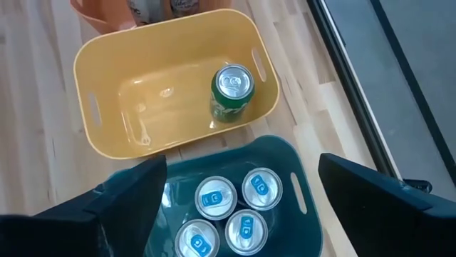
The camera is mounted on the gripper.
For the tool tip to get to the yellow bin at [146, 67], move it 158mm to the left, 8mm up and 342mm forward.
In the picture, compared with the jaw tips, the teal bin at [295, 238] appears lower.
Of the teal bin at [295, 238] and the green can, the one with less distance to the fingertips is the green can.
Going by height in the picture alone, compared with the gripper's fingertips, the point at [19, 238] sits lower.
